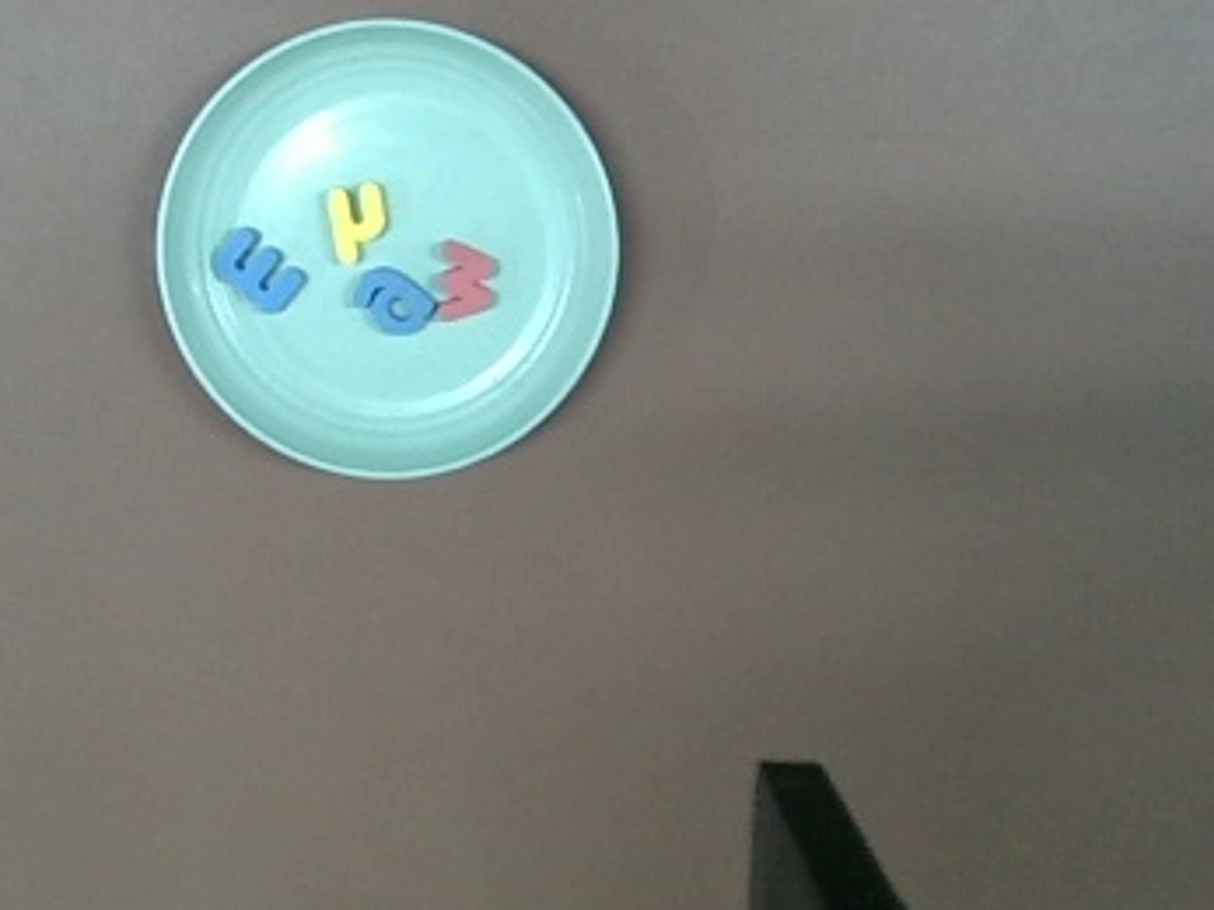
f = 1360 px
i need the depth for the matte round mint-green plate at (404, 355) Looks like 61.4 cm.
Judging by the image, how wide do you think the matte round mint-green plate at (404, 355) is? I'd estimate 20.0 cm.
